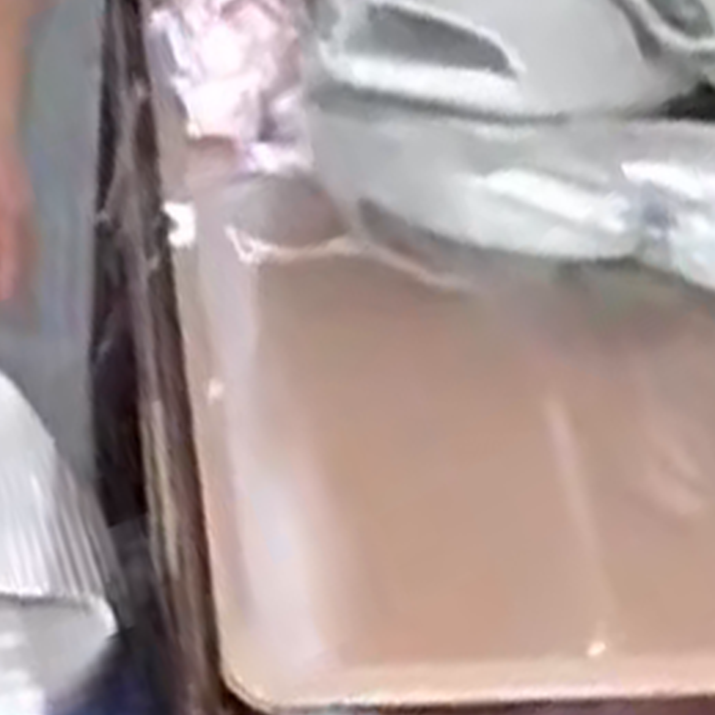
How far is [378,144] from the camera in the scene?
800 millimetres

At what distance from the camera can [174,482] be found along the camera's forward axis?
0.75m

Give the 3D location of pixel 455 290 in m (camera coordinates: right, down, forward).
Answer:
(0.042, -0.029, 0.796)

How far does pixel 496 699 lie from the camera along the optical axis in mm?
624

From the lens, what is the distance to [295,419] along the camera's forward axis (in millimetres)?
754

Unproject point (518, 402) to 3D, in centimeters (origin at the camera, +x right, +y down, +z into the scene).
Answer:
(6.5, 1.8, 74.1)

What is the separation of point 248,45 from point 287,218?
0.403 ft

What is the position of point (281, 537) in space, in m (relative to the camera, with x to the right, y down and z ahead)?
(-0.029, 0.069, 0.712)

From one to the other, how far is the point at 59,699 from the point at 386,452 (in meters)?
0.19

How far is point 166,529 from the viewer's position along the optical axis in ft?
2.41

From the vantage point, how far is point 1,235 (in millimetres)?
929

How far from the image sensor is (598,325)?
2.485 feet

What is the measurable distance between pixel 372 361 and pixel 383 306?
0.04 meters

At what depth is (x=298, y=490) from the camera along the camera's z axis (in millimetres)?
729

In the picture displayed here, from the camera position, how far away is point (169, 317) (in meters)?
0.81
